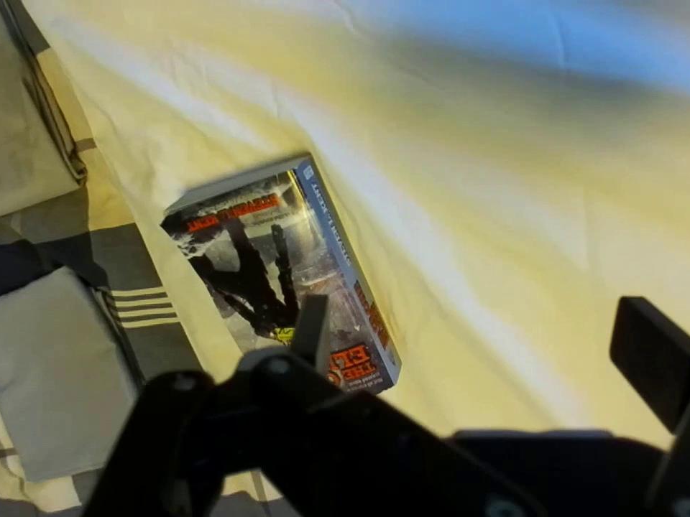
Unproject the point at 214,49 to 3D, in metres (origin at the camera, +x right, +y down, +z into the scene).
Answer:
(-0.079, -0.127, 0.326)

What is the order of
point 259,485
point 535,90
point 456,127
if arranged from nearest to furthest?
point 535,90 < point 456,127 < point 259,485

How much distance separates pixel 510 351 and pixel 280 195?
6.89 inches

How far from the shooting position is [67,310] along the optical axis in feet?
1.745

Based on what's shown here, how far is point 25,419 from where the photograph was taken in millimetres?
585

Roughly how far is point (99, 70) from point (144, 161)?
0.210 feet

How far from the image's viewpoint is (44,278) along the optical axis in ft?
1.723

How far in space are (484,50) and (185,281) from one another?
29.3 cm

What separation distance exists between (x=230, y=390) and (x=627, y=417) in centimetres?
30.8

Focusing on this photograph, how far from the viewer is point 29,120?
1.514ft

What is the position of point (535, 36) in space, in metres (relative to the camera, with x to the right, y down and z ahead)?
(0.096, -0.112, 0.262)

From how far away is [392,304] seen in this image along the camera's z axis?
0.358m

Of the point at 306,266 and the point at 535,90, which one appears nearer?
the point at 535,90

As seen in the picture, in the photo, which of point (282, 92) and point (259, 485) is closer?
point (282, 92)

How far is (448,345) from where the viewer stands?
352 mm

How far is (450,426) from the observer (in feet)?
1.267

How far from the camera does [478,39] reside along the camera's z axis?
272 mm

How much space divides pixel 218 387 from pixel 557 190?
0.757 feet

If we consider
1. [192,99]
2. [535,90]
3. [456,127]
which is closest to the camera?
[535,90]

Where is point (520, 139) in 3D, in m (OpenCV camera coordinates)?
(0.095, -0.064, 0.281)

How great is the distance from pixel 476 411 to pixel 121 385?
0.357 meters

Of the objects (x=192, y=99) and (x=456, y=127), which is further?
(x=192, y=99)

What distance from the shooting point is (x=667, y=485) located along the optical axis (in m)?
0.071
